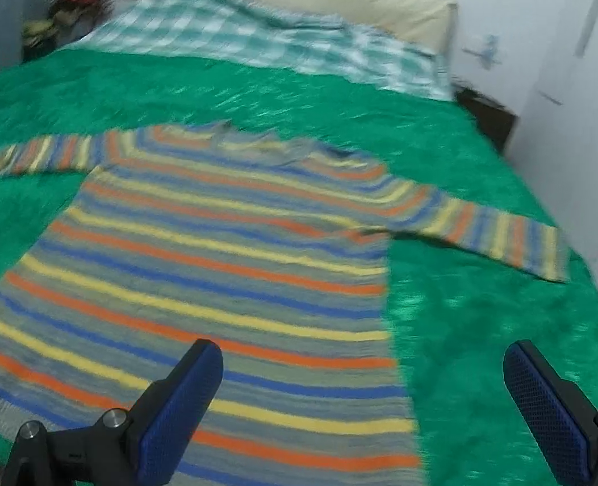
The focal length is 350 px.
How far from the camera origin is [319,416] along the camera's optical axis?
20.7 cm

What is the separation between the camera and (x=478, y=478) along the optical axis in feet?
0.567

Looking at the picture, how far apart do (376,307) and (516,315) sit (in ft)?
0.495

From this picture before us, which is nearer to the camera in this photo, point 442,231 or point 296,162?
point 442,231

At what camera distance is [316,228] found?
1.207ft

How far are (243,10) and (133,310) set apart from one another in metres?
1.575

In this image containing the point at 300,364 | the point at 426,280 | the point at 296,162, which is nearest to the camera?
the point at 300,364

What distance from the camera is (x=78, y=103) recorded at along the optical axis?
594 millimetres

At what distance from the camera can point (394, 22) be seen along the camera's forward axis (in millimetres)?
1392

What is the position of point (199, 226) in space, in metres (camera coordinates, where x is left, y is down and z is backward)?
(0.101, -0.016, -0.345)

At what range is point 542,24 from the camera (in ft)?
4.348

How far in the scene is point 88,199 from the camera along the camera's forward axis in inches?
13.64

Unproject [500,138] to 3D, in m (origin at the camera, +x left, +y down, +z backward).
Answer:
(-0.976, -0.528, -1.472)

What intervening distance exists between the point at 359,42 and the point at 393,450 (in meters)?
1.536

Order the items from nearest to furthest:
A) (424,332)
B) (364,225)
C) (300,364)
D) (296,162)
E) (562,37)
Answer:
(300,364) < (424,332) < (364,225) < (296,162) < (562,37)

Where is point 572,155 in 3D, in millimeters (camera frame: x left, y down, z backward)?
(-1175, -397, -1161)

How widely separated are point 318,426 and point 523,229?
0.376 metres

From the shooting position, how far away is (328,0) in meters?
1.376

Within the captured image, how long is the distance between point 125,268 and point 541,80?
210.2 centimetres

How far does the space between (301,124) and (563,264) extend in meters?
0.483

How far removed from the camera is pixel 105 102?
61.0 cm

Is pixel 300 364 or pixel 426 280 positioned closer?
pixel 300 364

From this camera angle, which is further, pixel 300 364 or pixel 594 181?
pixel 594 181
